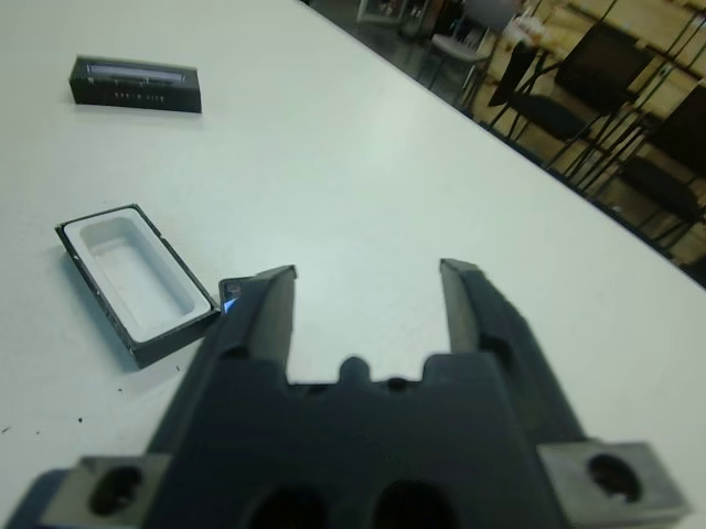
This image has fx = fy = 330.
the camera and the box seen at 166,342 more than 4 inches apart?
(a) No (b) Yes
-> (b) Yes
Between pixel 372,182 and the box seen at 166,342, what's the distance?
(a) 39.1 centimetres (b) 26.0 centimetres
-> (b) 26.0 centimetres
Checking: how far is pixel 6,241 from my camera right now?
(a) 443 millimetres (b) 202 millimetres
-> (b) 202 millimetres
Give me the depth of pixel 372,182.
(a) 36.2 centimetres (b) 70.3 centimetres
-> (a) 36.2 centimetres
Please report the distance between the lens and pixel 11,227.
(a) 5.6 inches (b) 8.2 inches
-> (b) 8.2 inches
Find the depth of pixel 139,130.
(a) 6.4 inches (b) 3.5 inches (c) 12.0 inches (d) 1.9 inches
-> (c) 12.0 inches
